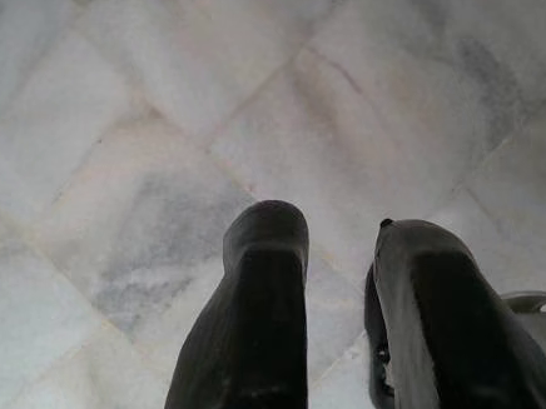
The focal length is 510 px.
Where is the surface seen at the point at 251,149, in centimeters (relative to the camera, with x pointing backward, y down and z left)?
(-69.5, -7.5, 2.9)

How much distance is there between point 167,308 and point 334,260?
231 millimetres

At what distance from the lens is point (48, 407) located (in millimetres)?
701

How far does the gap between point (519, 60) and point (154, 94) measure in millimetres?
502

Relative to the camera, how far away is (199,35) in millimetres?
717

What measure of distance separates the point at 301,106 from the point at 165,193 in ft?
0.720

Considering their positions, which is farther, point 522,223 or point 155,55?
point 155,55

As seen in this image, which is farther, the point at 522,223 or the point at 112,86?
the point at 112,86

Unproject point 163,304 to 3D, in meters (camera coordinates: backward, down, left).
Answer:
(-0.690, 0.133, 0.145)

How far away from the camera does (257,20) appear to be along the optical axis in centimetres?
71.0

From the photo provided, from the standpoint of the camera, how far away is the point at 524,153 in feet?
2.123

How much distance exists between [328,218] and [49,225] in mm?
386

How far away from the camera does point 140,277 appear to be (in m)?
0.697

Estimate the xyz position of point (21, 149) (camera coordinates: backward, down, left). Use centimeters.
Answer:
(-73.6, -7.9, 35.7)

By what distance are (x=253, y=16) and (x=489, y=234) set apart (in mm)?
437

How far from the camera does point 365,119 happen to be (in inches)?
26.77

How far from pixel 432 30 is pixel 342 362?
1.509 feet

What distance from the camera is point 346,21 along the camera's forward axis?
694mm

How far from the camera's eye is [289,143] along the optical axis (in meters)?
0.689

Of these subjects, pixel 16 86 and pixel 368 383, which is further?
pixel 16 86

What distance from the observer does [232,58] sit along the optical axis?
709 mm
